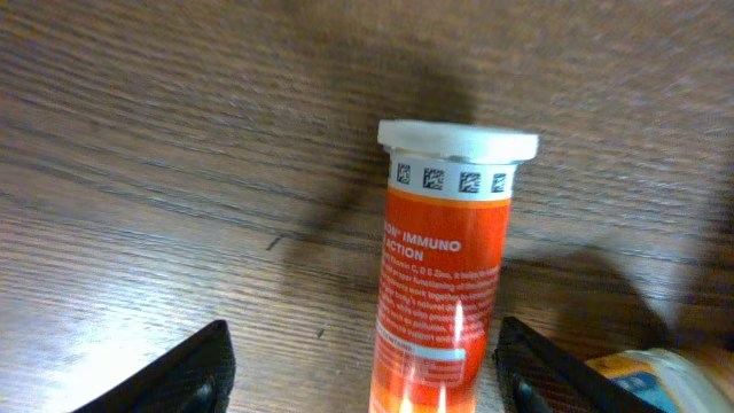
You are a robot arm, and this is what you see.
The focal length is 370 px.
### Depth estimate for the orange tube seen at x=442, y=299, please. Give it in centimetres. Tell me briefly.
The estimated depth of the orange tube seen at x=442, y=299 from the camera is 7.9 centimetres.

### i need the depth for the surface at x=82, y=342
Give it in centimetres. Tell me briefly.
In this image, the depth of the surface at x=82, y=342 is roughly 11.9 centimetres.

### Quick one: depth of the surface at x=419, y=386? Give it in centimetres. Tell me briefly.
The depth of the surface at x=419, y=386 is 8.5 centimetres.

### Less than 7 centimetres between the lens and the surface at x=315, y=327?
no

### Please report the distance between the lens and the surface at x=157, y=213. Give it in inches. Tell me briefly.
From where the picture was taken, the surface at x=157, y=213 is about 4.3 inches away.

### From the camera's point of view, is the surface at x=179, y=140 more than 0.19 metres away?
no

